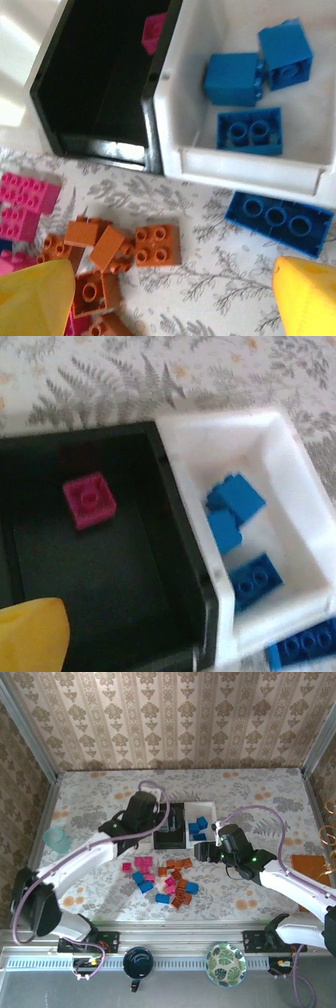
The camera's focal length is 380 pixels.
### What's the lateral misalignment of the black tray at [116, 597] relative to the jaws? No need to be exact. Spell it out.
Left: eighty-three millimetres.

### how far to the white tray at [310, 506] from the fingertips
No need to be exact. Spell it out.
Two hundred thirty-three millimetres.

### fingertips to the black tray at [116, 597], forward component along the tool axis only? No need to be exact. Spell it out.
One hundred fifty millimetres.

